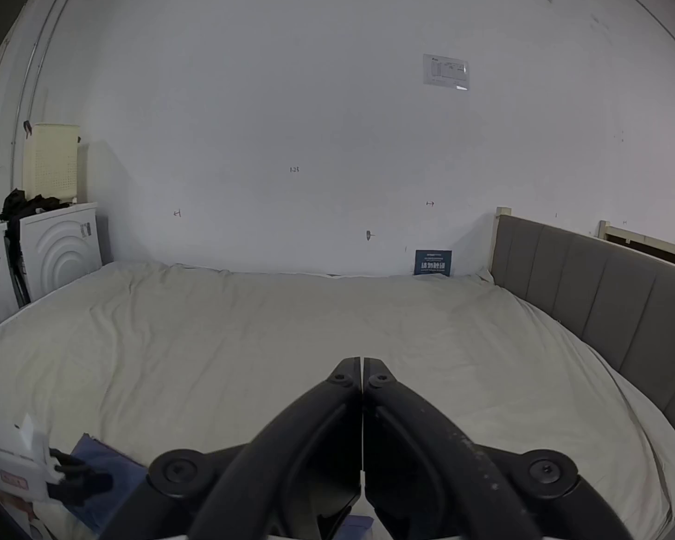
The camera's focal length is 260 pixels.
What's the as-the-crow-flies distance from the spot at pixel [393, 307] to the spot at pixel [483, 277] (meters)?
My estimate is 0.521 m.
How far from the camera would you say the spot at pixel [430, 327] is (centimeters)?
Looks like 69.8 cm.
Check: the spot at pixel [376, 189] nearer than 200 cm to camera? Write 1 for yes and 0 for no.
1
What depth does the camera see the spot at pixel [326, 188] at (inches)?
Its depth is about 43.7 in.
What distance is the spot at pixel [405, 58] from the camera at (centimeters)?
89.5 cm from the camera.
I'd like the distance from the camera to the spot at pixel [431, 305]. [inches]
The depth is 32.8 in.
